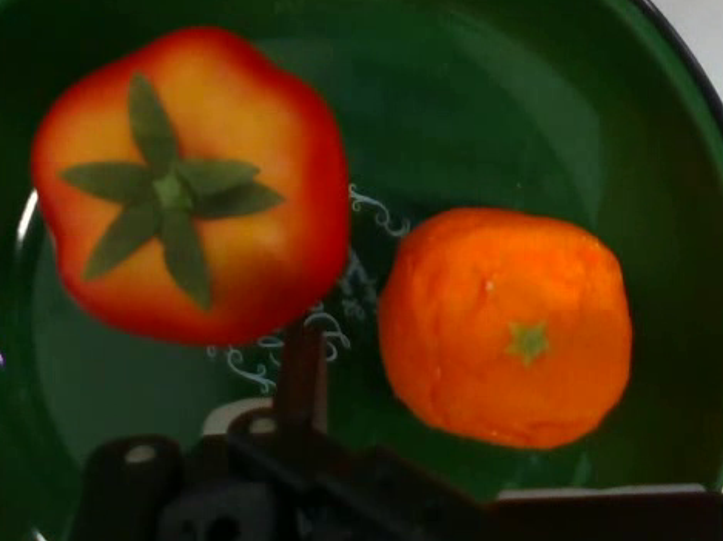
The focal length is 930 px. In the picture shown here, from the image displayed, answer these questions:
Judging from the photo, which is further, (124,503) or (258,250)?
(258,250)

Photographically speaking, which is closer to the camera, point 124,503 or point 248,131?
point 124,503

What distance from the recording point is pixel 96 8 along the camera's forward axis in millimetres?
241

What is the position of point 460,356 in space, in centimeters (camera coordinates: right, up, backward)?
(2.2, -1.9, -20.4)

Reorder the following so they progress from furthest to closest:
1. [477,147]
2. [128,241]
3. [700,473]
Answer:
[477,147] > [700,473] > [128,241]

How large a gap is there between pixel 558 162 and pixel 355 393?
0.083m

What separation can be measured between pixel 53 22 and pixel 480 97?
0.112m

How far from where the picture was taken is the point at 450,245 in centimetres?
20.6

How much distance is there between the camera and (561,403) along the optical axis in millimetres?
204

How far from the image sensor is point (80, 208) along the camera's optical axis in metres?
0.197

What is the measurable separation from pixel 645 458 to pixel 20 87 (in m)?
0.185

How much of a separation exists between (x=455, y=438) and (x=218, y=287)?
0.088 meters

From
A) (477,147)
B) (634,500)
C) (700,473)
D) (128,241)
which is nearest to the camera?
(634,500)

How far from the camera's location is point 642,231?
0.795 ft

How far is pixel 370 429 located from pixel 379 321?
0.120 feet

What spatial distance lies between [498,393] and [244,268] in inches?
2.42

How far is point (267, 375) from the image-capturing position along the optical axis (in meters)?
0.253

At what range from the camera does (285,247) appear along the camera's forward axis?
0.651 feet

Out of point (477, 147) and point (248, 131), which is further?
point (477, 147)

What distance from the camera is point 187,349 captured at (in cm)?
25.4

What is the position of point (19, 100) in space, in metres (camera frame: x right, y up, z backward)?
(-0.089, 0.044, -0.243)

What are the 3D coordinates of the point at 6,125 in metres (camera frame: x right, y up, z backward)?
(-0.092, 0.038, -0.244)

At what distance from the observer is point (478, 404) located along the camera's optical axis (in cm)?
20.5
